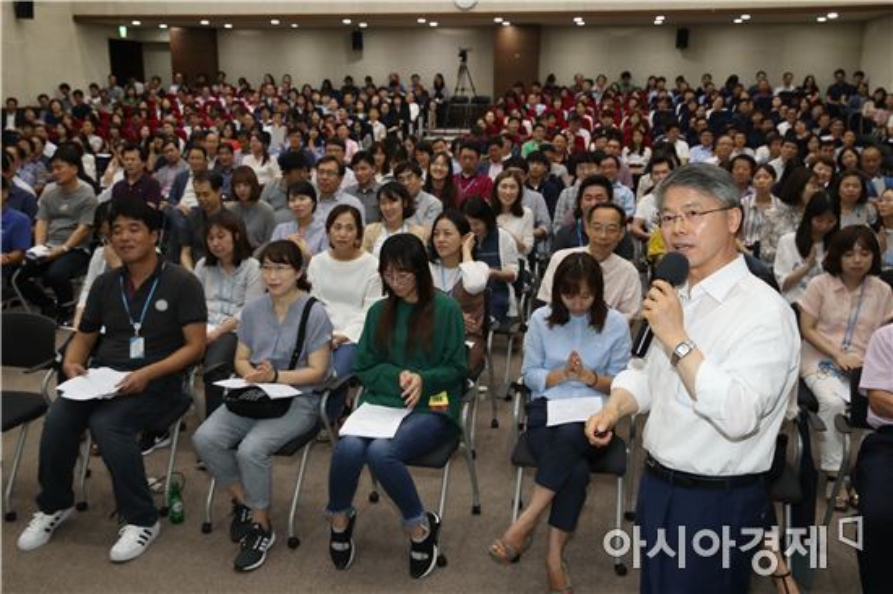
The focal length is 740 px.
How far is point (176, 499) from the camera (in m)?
3.223
